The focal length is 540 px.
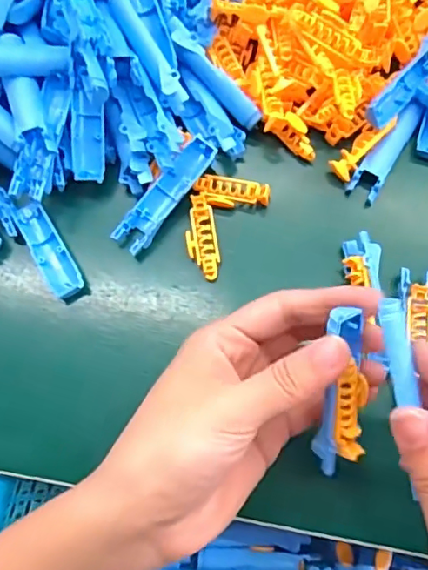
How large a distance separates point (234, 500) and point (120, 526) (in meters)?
0.051

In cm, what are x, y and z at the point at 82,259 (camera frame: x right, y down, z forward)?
(-7.8, -1.5, 32.8)

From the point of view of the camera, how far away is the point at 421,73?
324 mm

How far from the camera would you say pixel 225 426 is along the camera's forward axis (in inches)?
8.12

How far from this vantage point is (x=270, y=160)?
1.160ft

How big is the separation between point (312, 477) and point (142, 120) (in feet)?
0.746

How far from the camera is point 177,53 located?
0.321 meters

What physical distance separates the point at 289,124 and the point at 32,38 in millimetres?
160

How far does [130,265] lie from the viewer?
32.7cm

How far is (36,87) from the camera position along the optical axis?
0.312m

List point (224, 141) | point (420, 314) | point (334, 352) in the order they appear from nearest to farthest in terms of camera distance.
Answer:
1. point (334, 352)
2. point (420, 314)
3. point (224, 141)

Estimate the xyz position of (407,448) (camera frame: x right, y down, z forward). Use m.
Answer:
(0.071, 0.060, 0.198)

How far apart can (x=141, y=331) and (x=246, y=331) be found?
9.2cm

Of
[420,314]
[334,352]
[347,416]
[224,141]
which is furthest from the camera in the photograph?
[224,141]

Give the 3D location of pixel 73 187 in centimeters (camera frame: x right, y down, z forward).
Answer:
(-8.5, -5.9, 33.3)

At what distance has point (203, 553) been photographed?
35.8 centimetres

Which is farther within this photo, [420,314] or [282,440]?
[420,314]

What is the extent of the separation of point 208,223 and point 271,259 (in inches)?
1.82

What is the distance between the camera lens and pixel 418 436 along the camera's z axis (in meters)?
0.196

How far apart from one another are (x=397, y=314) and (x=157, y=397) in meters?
0.104

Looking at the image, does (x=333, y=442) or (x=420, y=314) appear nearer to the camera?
(x=333, y=442)

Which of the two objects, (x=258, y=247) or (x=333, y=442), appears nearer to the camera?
(x=333, y=442)

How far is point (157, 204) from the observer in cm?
32.0
